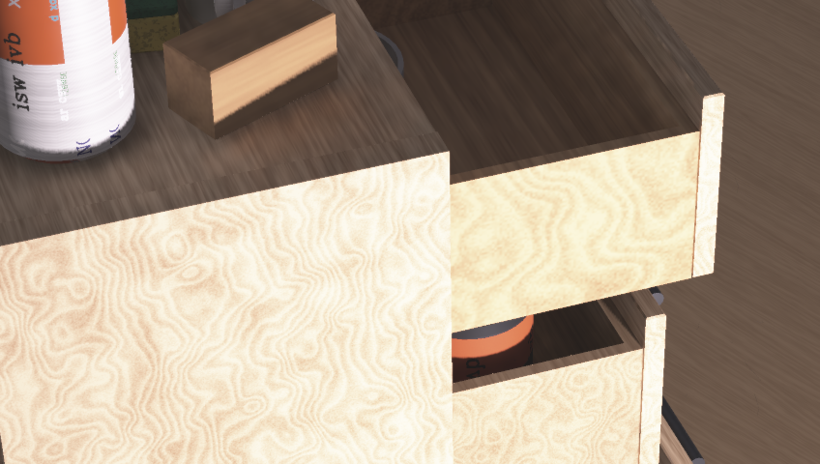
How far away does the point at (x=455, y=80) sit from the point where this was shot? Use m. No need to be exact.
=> 1.6
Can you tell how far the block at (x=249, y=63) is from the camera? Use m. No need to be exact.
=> 1.3
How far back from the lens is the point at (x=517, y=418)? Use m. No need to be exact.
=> 1.5
